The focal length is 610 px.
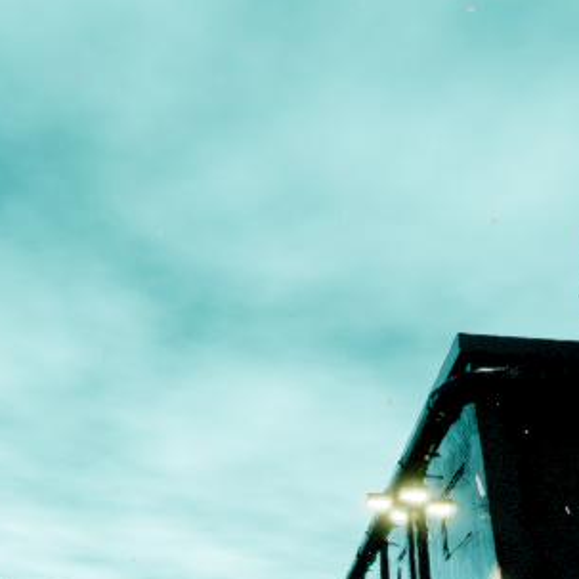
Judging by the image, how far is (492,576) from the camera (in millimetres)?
18045

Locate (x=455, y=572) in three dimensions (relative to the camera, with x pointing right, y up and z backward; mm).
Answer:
(6172, -11000, -23228)

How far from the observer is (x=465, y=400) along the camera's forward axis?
20847mm

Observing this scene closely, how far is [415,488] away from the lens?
57.6 ft

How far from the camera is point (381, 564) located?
36.3 meters

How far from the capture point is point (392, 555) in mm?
35461

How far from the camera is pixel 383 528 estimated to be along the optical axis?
31795mm

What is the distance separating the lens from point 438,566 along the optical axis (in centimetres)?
2564

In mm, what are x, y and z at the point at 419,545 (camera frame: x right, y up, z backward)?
(5718, -11883, -27535)

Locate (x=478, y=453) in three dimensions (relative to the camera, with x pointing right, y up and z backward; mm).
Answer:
(6005, -5598, -20181)

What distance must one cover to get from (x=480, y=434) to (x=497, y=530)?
10.0 ft

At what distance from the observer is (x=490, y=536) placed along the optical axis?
1849 cm

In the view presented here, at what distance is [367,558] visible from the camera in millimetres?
36444
